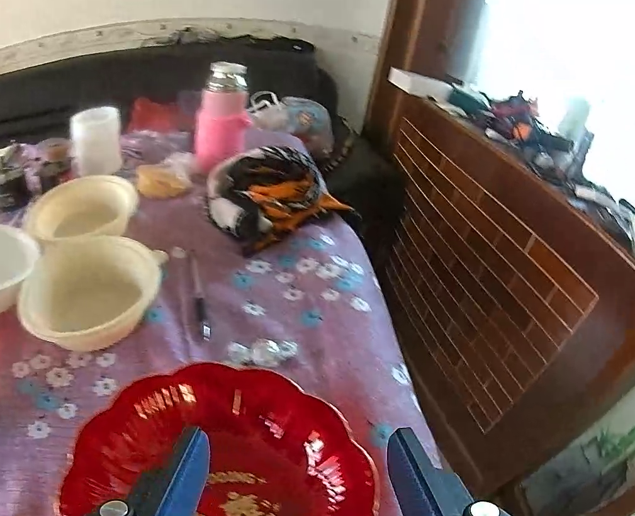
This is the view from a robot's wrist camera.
**Question:** Give me the range from the camera to the surface at x=360, y=514.
A: 202 millimeters
B: 382 millimeters
**Answer:** A

**Question:** How far away does the surface at x=44, y=232 sit from the point where this was shot?
A: 398 millimeters
B: 1194 millimeters
C: 690 millimeters
**Answer:** A

**Question:** How much distance separates the camera from the surface at x=2, y=352?
A: 480 millimeters
B: 281 millimeters
C: 164 millimeters
**Answer:** B

**Question:** When you look at this photo, can you tell me which of the two, the surface at x=321, y=80 or the surface at x=624, y=251, is positioned farther away from the camera that took it?
A: the surface at x=321, y=80
B: the surface at x=624, y=251
**Answer:** A

**Question:** Estimate the camera's range to the surface at x=501, y=46.
A: 561 millimeters
B: 1194 millimeters
C: 2538 millimeters
D: 264 millimeters
**Answer:** B

**Question:** Could you tell me how far apart the surface at x=501, y=46 and the surface at x=44, y=232 really are?
A: 2470 millimeters
B: 1517 millimeters
**Answer:** B

**Question:** Find the distance between the surface at x=255, y=372 and the camera.
A: 65 millimeters
B: 273 millimeters
C: 133 millimeters
**Answer:** B

